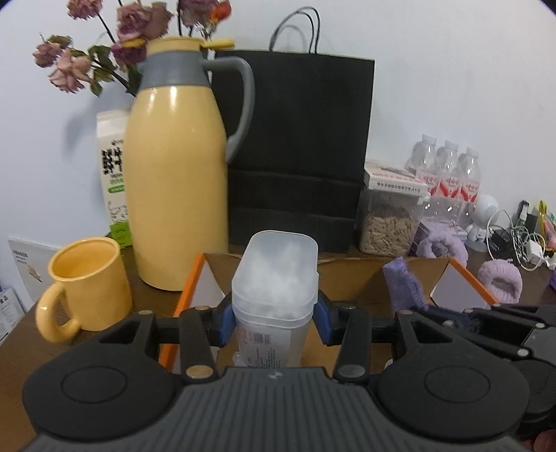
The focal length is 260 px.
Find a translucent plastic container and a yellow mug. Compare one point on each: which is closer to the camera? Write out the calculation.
Translucent plastic container: at (275, 278), depth ≈ 12.5 cm
Yellow mug: at (87, 282), depth ≈ 20.6 cm
Depths: 12.5 < 20.6
Closer: translucent plastic container
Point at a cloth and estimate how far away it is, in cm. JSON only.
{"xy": [403, 285], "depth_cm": 19.5}
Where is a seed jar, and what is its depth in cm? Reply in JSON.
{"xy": [389, 223], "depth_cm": 40.6}
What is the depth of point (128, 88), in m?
0.324
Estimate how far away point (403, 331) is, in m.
0.080
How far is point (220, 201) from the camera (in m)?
0.316
